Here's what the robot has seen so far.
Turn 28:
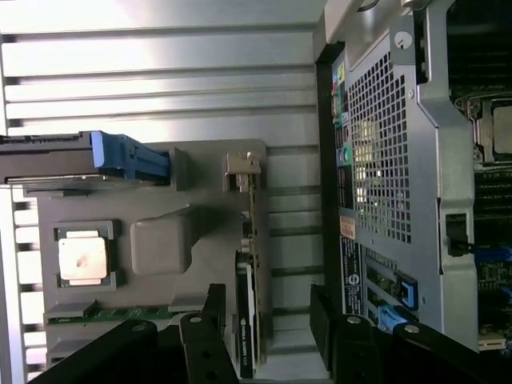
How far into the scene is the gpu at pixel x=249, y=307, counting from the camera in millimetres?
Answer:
Depth: 229 millimetres.
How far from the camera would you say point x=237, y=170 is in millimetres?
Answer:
About 182 millimetres from the camera.
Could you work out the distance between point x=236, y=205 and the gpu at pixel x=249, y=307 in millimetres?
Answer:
I get 105 millimetres.
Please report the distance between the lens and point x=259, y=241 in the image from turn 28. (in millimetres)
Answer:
Point x=259, y=241 in the image from turn 28 sits about 306 millimetres away.
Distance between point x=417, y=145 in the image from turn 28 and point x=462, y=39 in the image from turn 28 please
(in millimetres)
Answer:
About 211 millimetres.
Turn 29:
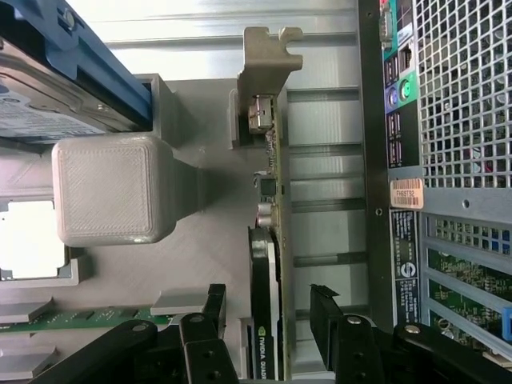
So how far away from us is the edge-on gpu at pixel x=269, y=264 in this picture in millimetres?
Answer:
Approximately 146 millimetres.
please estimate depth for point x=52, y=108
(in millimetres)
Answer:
Somewhere near 130 millimetres.
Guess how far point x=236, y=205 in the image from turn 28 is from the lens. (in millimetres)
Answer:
About 303 millimetres from the camera.
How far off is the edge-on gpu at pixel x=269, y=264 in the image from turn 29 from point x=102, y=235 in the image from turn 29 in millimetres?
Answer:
Estimated: 83 millimetres.
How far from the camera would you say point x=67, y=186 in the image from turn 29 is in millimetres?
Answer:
Maybe 79 millimetres.
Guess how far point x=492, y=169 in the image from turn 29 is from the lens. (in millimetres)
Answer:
Maybe 125 millimetres.
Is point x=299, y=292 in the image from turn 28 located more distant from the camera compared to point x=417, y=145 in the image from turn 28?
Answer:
Yep
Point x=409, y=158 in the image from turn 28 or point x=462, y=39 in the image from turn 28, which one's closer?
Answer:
The nearer one is point x=409, y=158 in the image from turn 28.
